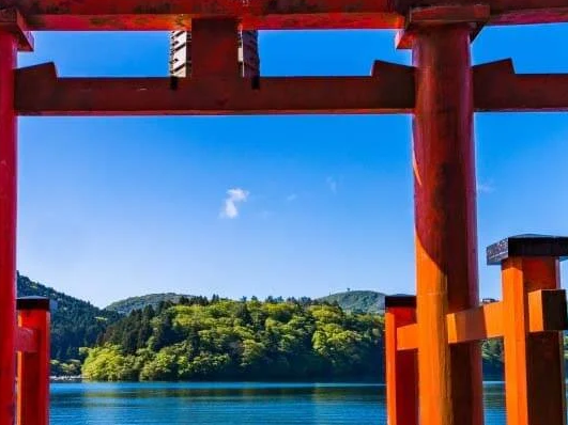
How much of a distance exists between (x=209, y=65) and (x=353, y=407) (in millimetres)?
41567

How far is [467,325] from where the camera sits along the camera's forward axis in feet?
24.1

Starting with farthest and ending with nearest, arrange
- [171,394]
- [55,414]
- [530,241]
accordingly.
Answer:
[171,394] > [55,414] > [530,241]

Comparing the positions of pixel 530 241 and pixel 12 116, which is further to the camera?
pixel 12 116

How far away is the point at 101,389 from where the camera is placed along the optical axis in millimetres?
74295

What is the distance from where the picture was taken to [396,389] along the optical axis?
9.85 meters

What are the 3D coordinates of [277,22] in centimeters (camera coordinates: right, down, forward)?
(-8, -193, 864)

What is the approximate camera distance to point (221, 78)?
8399mm

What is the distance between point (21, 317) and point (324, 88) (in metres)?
4.96

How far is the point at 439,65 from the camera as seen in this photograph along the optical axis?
8.37 metres

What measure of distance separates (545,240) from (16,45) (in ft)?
18.4

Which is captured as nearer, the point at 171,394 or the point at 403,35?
the point at 403,35

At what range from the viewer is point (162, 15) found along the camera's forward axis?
8.37 m

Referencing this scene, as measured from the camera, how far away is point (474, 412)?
781 cm

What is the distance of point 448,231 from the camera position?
8098 mm

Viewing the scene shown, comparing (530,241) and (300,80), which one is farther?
(300,80)

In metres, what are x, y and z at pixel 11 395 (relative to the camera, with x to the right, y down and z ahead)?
(-2.72, 1.82, 7.85)

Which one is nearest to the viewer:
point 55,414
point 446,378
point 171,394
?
point 446,378

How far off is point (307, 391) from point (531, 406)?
211 feet

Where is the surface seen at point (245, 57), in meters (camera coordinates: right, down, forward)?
(-0.39, -1.53, 8.33)

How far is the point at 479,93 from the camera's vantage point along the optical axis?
28.2 feet

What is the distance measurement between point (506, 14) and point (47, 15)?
4.54 meters

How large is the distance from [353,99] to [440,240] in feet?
5.56
